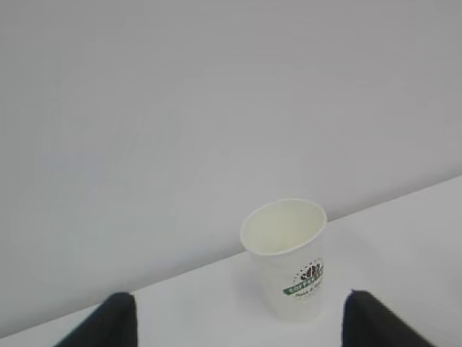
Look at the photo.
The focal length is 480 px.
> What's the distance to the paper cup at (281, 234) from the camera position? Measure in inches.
About 20.8in.
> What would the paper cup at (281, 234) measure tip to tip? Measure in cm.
About 12.8cm.
